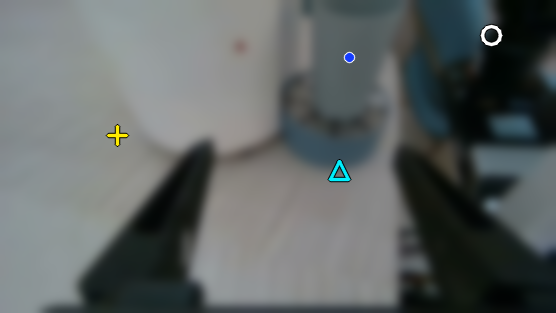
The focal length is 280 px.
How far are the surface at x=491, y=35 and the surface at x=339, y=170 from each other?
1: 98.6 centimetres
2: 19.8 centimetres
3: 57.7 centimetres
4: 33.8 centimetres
4
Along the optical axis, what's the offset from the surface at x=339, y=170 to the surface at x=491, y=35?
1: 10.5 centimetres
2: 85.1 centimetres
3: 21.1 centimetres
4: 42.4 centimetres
1
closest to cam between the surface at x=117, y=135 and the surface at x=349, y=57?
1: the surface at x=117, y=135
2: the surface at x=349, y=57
2
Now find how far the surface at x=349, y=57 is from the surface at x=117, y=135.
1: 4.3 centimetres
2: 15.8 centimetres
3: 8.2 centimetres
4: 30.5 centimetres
4
